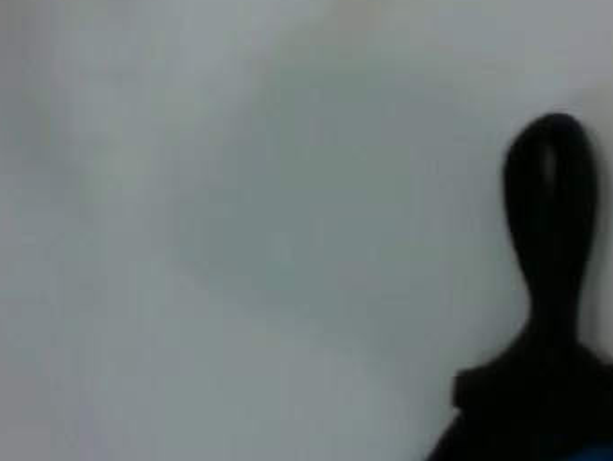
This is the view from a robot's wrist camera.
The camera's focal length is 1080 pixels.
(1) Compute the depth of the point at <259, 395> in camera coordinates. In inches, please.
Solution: 8.7 in.
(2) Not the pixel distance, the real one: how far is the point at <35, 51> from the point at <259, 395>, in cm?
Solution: 9.3 cm.
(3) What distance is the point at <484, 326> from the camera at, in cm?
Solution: 20.3 cm.
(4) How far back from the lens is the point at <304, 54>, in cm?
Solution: 21.9 cm.
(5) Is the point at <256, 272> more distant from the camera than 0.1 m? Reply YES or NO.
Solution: YES.
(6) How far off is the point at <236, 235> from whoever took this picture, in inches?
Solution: 8.8 in.
